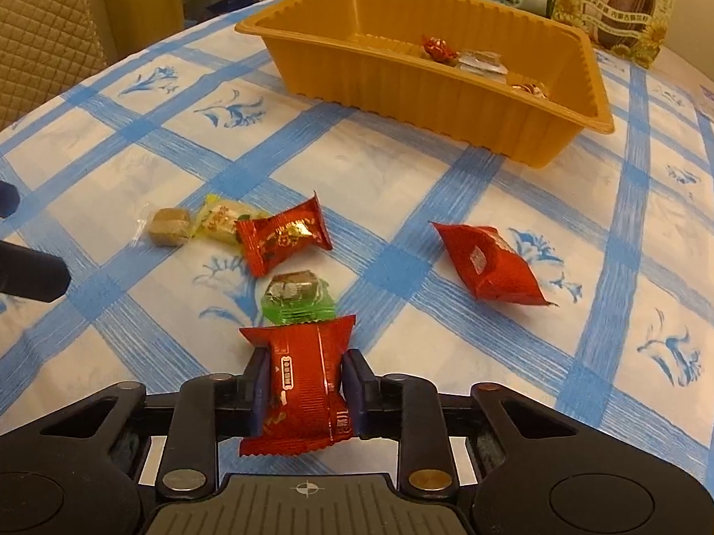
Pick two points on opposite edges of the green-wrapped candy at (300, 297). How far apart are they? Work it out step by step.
Actual size ≈ 2.6 cm
Edge pixels: (261, 302), (329, 294)
Apparent size = √((329 - 261)² + (302 - 294)²) = 68 px
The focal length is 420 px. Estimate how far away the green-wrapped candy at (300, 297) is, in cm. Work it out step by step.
Distance from the camera = focal length · actual size / apparent size = 420 · 2.6 / 68 = 16.1 cm
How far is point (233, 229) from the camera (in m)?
0.225
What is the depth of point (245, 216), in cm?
22.9
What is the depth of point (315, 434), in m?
0.125
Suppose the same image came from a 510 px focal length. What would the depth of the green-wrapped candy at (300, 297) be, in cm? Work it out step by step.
Distance from the camera = focal length · actual size / apparent size = 510 · 2.6 / 68 = 19.5 cm
